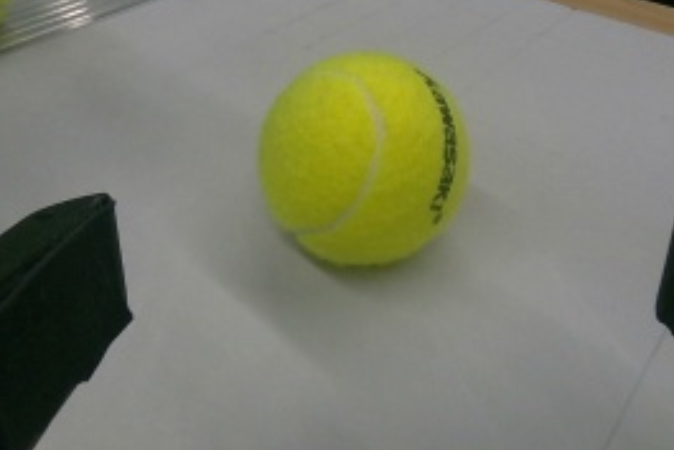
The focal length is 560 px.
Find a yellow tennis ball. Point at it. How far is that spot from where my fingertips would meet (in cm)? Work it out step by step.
Where the fingertips would meet: pixel (388, 230), depth ≈ 11.2 cm
Yellow tennis ball: pixel (364, 158), depth ≈ 14.5 cm
Forward = object depth - fingertip depth = 14.5 - 11.2 = 3.3 cm
Right of the fingertips ≈ -0.4 cm
Down from the fingertips ≈ -1.7 cm
Total distance = sqrt(forward^2 + right^2 + down^2) = sqrt(3.3^2 + (-0.4)^2 + (-1.7)^2) = 3.7 cm
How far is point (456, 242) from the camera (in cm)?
19.6
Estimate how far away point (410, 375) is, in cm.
15.8
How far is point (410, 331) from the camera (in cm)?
16.8
